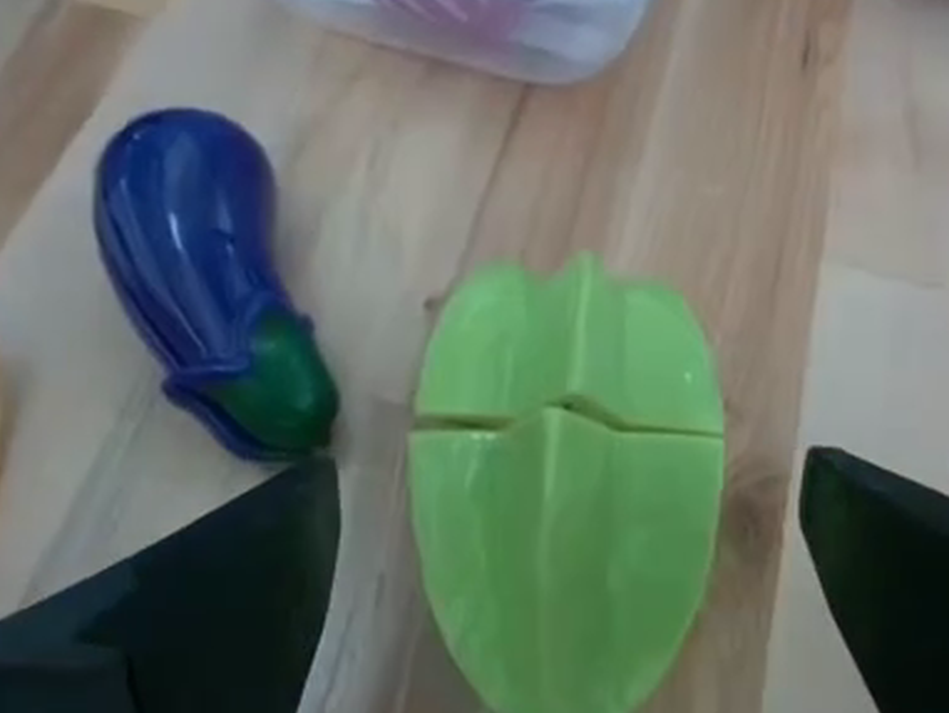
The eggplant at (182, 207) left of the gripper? yes
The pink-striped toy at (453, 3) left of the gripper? yes
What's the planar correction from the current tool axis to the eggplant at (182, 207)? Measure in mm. You'd move 67 mm left and 30 mm up.
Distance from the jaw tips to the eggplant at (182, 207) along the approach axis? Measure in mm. Estimated 51 mm.
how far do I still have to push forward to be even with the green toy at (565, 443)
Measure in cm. 0.8 cm or so.
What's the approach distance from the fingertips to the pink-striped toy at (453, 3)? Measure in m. Close to 0.093 m.
